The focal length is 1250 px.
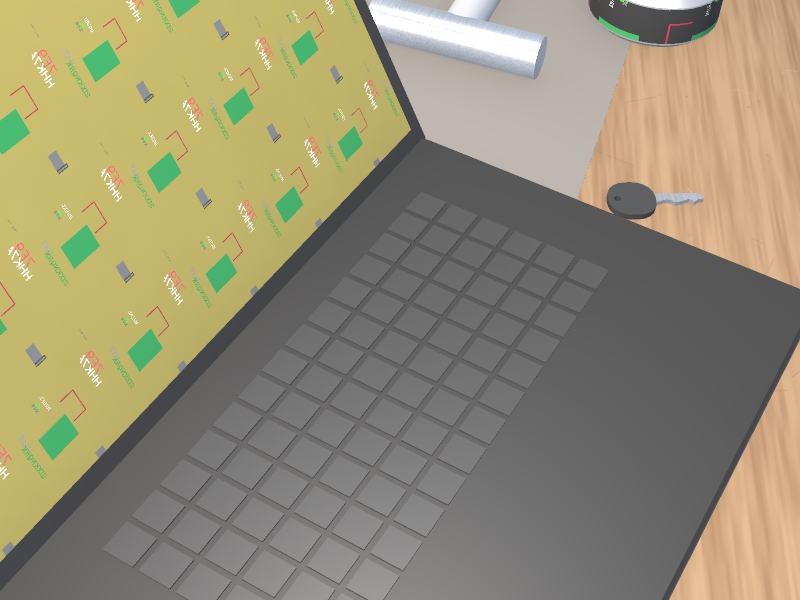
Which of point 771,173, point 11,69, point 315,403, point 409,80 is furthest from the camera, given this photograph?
point 409,80

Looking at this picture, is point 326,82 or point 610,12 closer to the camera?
point 326,82

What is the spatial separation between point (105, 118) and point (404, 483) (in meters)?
0.204

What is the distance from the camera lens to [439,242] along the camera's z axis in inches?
25.54

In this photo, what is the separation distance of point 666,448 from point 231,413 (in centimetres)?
19.7

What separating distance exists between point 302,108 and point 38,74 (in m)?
0.155

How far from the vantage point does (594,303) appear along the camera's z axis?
0.624 m

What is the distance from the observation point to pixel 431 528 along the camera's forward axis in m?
0.529

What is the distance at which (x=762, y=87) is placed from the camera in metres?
0.772

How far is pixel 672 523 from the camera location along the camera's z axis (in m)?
0.536

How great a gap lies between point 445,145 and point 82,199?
255 millimetres

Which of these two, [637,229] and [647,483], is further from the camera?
[637,229]

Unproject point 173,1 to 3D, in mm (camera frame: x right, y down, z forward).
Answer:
(-103, -135, 567)

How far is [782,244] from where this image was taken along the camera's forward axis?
0.676m

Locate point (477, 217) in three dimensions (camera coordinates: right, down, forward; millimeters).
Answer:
(41, -44, 664)

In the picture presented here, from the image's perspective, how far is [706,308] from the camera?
2.046ft

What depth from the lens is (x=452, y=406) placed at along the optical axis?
57.5 cm

